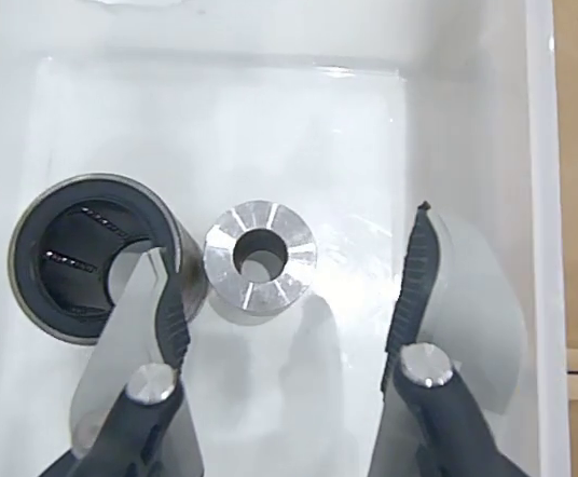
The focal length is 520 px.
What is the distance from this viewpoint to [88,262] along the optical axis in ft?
0.63

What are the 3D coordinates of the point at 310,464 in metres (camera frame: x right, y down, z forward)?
(0.008, 0.095, 0.213)

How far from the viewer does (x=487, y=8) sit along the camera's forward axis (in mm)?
166

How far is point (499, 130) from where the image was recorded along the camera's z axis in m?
0.16

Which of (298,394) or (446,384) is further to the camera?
(298,394)

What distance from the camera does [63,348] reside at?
21.8 cm

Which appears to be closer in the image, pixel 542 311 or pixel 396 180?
pixel 542 311

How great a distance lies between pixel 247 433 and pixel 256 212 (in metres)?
0.10

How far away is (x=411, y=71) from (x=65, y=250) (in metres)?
0.17

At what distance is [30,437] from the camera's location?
0.697ft

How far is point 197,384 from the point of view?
21.7 centimetres

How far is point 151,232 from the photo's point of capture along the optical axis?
15.6cm

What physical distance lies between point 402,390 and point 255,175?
16.1 centimetres

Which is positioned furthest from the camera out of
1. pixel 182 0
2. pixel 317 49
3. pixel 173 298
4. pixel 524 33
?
pixel 317 49

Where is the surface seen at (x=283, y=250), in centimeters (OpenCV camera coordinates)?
(-0.3, 0.4, 18.1)

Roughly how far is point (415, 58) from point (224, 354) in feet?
0.51

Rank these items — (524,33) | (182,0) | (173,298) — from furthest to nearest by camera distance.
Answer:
(182,0)
(524,33)
(173,298)

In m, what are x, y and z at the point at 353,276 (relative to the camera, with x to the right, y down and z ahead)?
(0.027, 0.017, 0.225)

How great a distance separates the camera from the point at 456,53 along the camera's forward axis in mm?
195

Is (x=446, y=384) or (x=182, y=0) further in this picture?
(x=182, y=0)

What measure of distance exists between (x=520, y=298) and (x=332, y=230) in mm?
103

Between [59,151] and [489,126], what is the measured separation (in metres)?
0.18

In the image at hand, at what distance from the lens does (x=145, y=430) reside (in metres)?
0.08
